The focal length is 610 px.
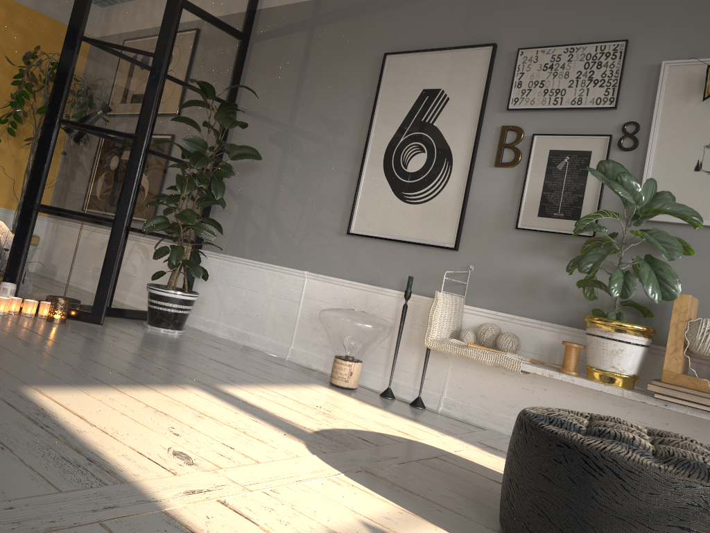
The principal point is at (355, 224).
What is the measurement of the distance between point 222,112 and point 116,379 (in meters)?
2.22

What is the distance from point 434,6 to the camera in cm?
395

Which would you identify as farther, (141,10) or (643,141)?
(141,10)

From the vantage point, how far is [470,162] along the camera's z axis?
11.6 ft

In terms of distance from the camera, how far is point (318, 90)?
4.44 meters

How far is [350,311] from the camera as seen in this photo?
343cm

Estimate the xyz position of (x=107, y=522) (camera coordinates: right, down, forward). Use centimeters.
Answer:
(-52, 63, 130)

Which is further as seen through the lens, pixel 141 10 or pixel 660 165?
pixel 141 10

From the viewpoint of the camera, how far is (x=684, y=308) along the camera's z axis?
2.51 metres

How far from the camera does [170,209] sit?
4.41 m

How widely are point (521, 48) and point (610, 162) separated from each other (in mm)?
1086

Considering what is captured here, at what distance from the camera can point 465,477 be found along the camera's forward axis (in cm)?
220

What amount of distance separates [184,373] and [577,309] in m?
1.95

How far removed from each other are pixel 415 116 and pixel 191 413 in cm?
230

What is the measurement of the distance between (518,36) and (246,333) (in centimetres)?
267

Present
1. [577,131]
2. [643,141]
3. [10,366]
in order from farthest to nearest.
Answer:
[577,131], [643,141], [10,366]

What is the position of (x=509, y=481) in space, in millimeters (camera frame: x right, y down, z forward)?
(418, 697, 1662)

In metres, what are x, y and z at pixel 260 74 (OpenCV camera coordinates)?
(-0.75, -1.19, 4.88)

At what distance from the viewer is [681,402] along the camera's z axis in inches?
94.4

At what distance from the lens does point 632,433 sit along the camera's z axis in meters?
1.72

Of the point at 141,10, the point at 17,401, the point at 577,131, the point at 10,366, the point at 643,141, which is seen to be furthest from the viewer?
the point at 141,10

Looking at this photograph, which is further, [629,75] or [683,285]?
[629,75]

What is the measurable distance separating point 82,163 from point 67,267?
66 cm
